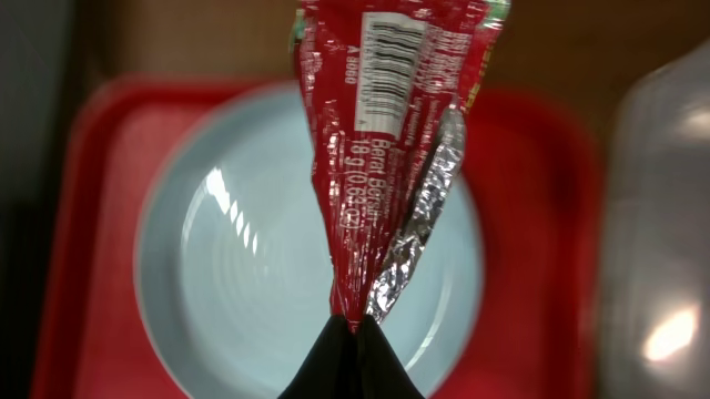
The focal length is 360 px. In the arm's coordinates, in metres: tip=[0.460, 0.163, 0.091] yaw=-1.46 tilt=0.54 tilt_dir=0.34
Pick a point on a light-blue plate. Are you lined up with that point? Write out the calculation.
Light-blue plate: pixel (235, 269)
Going straight down, the gripper lands at: (377, 279)
Offset right in the image ≈ -0.082 m
Offset up in the image ≈ 0.003 m
Image right, in the arm's axes = (cos(yaw), sin(yaw)) = (cos(-1.46), sin(-1.46)) = (0.111, -0.994)
Image up, in the arm's axes = (-sin(yaw), cos(yaw)) = (0.994, 0.111)
Move = offset right × image right + offset up × image up = -0.082 × (0.111, -0.994) + 0.003 × (0.994, 0.111) = (-0.006, 0.082) m
Target = tip + move = (0.460, 0.163) + (-0.006, 0.082) = (0.454, 0.245) m
Length of the move = √((-0.006)² + 0.082²) = 0.082 m
Lined up (within 0.02 m)? 0.082 ≥ 0.02, so no
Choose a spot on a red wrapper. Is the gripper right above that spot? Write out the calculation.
Red wrapper: pixel (393, 51)
Going straight down, the gripper lands at: (377, 279)
Offset right in the image ≈ 0.012 m
Offset up in the image ≈ 0.074 m
Image right, in the arm's axes = (cos(yaw), sin(yaw)) = (cos(-1.46), sin(-1.46)) = (0.111, -0.994)
Image up, in the arm's axes = (-sin(yaw), cos(yaw)) = (0.994, 0.111)
Move = offset right × image right + offset up × image up = 0.012 × (0.111, -0.994) + 0.074 × (0.994, 0.111) = (0.075, -0.004) m
Target = tip + move = (0.460, 0.163) + (0.075, -0.004) = (0.535, 0.159) m
Length of the move = √(0.075² + (-0.004)²) = 0.075 m
Lined up (within 0.02 m)? 0.075 ≥ 0.02, so no
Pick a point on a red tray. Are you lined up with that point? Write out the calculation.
Red tray: pixel (530, 171)
Going straight down, the gripper lands at: (377, 279)
Offset right in the image ≈ 0.082 m
Offset up in the image ≈ 0.058 m
Image right, in the arm's axes = (cos(yaw), sin(yaw)) = (cos(-1.46), sin(-1.46)) = (0.111, -0.994)
Image up, in the arm's axes = (-sin(yaw), cos(yaw)) = (0.994, 0.111)
Move = offset right × image right + offset up × image up = 0.082 × (0.111, -0.994) + 0.058 × (0.994, 0.111) = (0.067, -0.075) m
Target = tip + move = (0.460, 0.163) + (0.067, -0.075) = (0.527, 0.088) m
Length of the move = √(0.067² + (-0.075)²) = 0.101 m
Lined up (within 0.02 m)? 0.101 ≥ 0.02, so no
